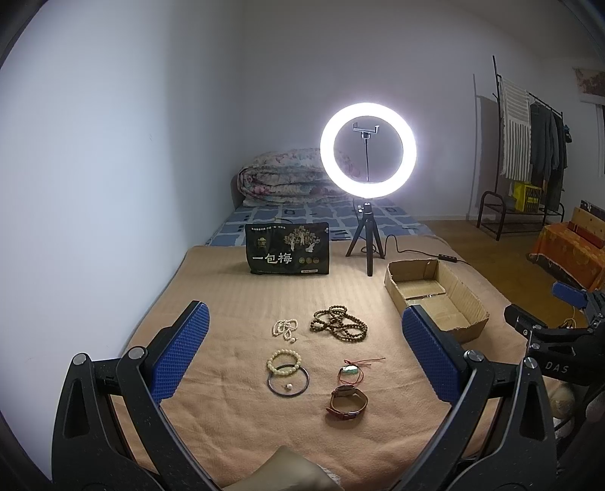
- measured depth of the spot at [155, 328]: 43.5 centimetres
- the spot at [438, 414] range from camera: 24.0 centimetres
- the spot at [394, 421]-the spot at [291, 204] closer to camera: the spot at [394, 421]
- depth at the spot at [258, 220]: 116.0 centimetres
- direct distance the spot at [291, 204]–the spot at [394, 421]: 126.3 centimetres
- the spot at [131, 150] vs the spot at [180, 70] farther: the spot at [180, 70]
